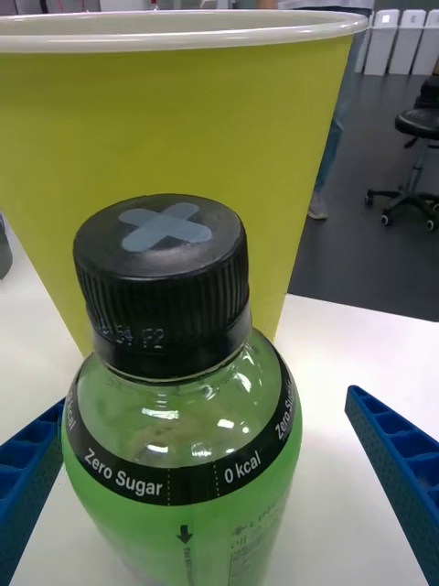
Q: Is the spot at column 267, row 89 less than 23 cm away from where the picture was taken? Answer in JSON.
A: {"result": true}
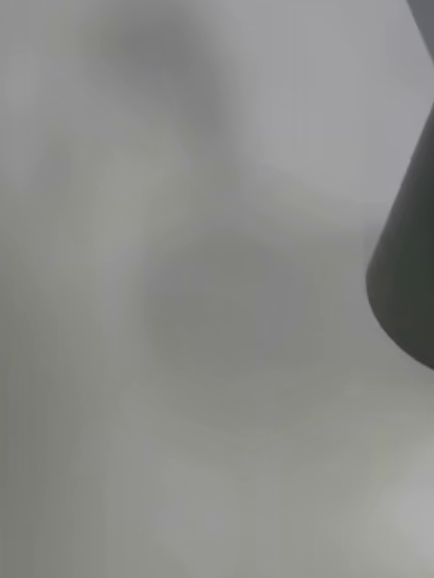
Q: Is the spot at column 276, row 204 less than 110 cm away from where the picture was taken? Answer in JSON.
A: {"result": true}
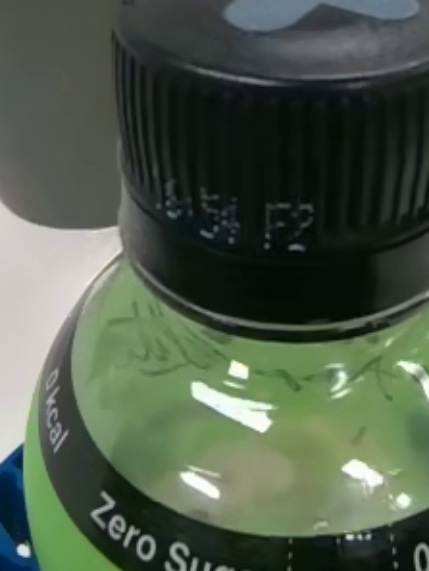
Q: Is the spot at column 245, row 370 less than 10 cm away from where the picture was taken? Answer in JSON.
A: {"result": true}
